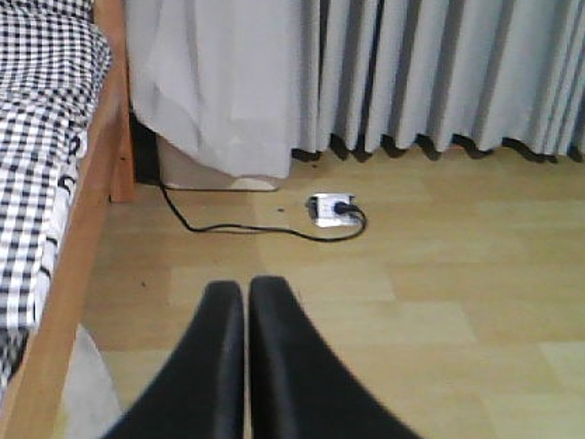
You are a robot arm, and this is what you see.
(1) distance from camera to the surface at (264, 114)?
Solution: 5.6 ft
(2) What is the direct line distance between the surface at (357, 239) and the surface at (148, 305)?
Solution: 1.8 ft
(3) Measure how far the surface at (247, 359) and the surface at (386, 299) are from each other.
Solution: 4.8 ft
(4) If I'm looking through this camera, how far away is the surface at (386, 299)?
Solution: 5.0 ft
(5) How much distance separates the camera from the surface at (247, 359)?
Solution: 0.4 ft
